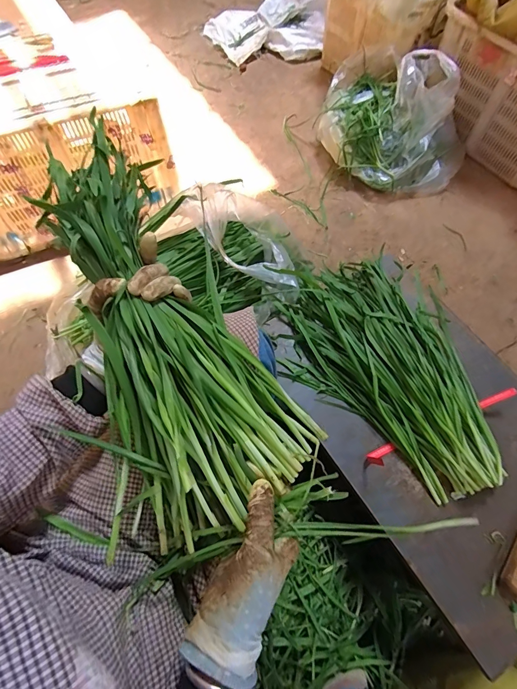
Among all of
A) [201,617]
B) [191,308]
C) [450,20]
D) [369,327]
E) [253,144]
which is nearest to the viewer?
[201,617]

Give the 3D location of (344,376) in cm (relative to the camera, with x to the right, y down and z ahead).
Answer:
(14.8, 5.5, 60.9)

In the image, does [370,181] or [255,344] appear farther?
[370,181]

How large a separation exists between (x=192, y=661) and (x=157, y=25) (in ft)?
6.193

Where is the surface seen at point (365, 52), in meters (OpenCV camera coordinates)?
(0.323, -0.886, 1.075)

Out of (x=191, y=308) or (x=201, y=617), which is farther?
(x=191, y=308)

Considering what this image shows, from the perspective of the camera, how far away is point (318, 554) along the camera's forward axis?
64.3 cm

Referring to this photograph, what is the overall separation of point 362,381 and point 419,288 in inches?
9.57

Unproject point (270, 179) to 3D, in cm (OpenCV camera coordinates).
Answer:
(4.0, -55.8, 119.6)

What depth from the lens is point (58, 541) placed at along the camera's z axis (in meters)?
0.394

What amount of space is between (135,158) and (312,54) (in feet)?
2.796

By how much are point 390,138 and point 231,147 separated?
0.512m

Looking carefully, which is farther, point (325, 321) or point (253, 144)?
point (253, 144)

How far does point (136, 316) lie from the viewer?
0.373 meters

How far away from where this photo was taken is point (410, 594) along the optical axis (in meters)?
0.743

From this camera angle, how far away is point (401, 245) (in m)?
1.102

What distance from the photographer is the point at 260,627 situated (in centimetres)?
28.9

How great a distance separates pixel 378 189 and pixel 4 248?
3.714ft

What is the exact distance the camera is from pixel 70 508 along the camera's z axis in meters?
0.409

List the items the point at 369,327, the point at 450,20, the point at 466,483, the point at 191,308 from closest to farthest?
the point at 191,308 → the point at 466,483 → the point at 369,327 → the point at 450,20

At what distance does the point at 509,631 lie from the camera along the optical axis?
477 mm

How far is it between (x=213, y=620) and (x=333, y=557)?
42.6cm

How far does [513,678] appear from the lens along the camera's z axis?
0.607 metres
